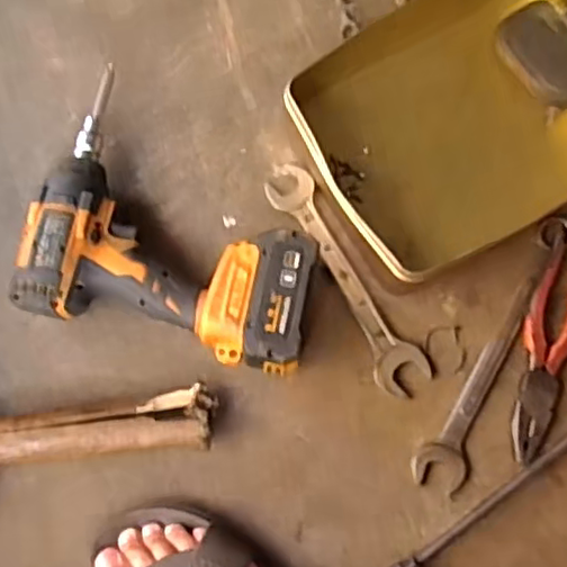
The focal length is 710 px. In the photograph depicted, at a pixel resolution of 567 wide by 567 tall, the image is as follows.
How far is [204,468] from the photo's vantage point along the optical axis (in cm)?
57.8

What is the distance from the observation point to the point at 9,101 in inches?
25.88

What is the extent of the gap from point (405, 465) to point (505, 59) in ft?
1.292

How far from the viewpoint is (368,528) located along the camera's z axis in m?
0.578

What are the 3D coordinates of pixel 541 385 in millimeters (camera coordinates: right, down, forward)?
(213, 84, 598)

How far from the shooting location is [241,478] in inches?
22.82

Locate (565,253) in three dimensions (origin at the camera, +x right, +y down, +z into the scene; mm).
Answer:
(243, -26, 623)

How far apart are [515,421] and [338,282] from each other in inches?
7.25

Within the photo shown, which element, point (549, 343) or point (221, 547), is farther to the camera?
point (549, 343)

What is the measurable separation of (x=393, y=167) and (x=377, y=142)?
1.06 inches

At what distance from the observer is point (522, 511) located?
1.913 feet

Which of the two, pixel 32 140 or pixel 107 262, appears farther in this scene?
pixel 32 140

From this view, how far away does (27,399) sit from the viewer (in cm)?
60.0

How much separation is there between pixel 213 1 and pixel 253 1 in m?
0.040

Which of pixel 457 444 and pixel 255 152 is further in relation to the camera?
pixel 255 152

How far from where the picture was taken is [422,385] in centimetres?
60.0

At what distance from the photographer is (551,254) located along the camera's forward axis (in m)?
0.622

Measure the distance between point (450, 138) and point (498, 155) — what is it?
4.5 centimetres

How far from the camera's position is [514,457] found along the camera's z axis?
589 mm

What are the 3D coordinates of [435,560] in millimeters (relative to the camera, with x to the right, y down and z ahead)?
(120, 219, 570)

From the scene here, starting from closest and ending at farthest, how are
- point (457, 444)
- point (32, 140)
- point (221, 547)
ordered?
point (221, 547) → point (457, 444) → point (32, 140)

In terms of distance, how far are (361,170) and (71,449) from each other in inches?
13.68

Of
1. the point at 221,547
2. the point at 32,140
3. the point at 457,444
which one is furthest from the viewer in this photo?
the point at 32,140
